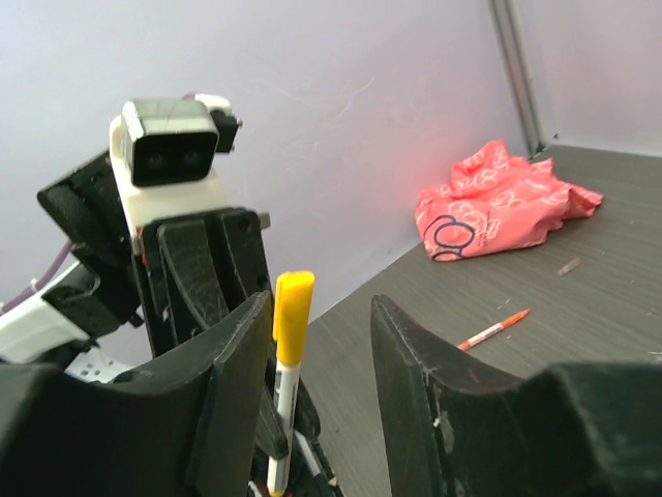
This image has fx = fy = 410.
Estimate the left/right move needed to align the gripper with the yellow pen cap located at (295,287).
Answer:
0.009 m left
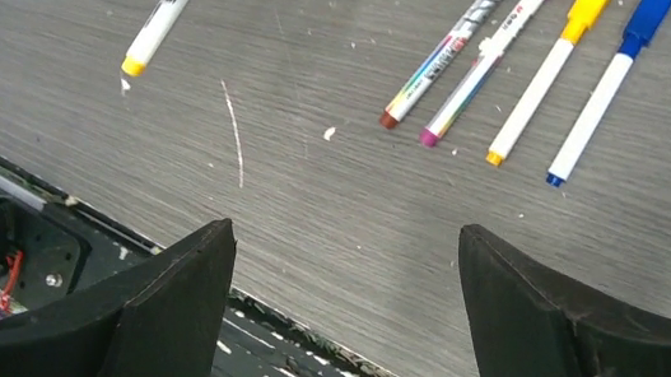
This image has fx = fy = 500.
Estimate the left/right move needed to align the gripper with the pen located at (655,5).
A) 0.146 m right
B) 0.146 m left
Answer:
A)
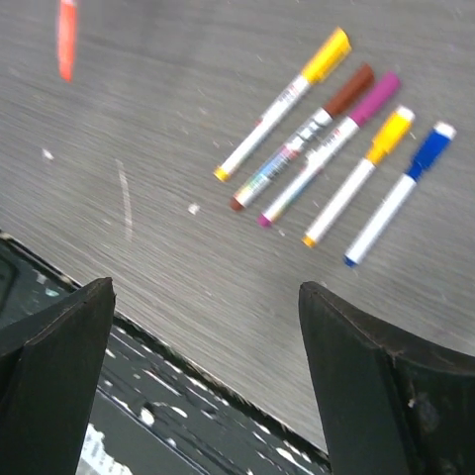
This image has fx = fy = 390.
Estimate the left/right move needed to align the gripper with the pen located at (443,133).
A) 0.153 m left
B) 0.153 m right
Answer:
B)
